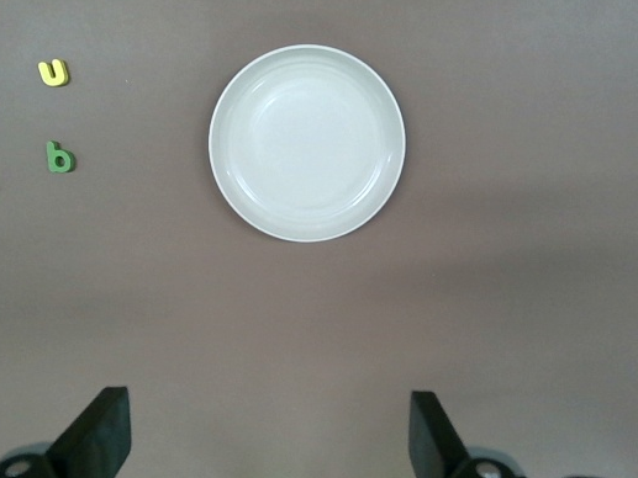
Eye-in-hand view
(1) Give the depth of point (210,471) relative to the camera.
a) 164.0 centimetres
b) 266.6 centimetres
c) 62.1 centimetres
d) 100.9 centimetres
Solution: c)
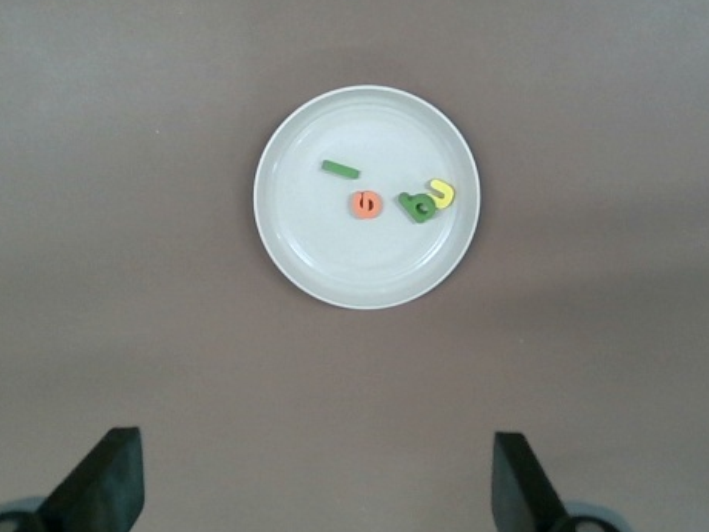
(2) Give the depth of point (226,457) relative to the camera.
a) 61.2 centimetres
b) 33.9 centimetres
Solution: a)
